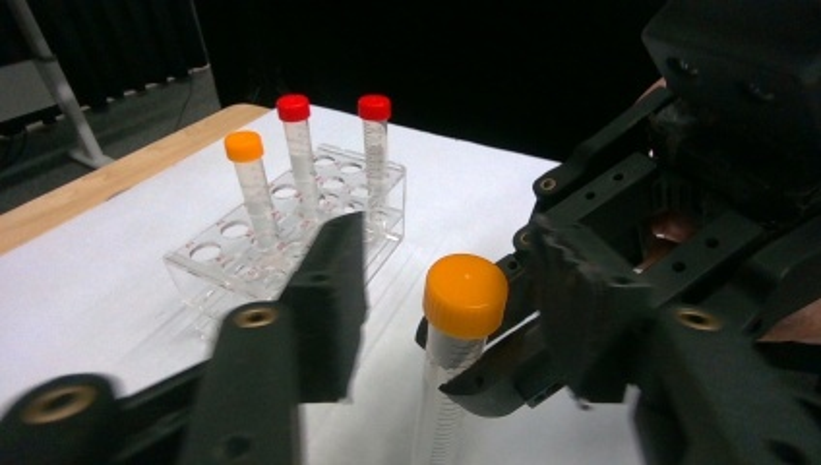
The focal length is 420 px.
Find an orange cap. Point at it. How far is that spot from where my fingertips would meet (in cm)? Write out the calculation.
Where the fingertips would meet: pixel (449, 257), depth ≈ 11.2 cm
Orange cap: pixel (465, 283), depth ≈ 10.5 cm
Ahead = object depth - fingertip depth = 10.5 - 11.2 = -0.7 cm
Right of the fingertips ≈ 0.4 cm
Down from the fingertips ≈ 0.6 cm
Total distance = √(ahead² + right² + down²) = √((-0.7)² + 0.4² + 0.6²) = 1.0 cm
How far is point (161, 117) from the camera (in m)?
1.92
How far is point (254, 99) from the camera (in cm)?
144.2
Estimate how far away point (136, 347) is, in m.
0.27
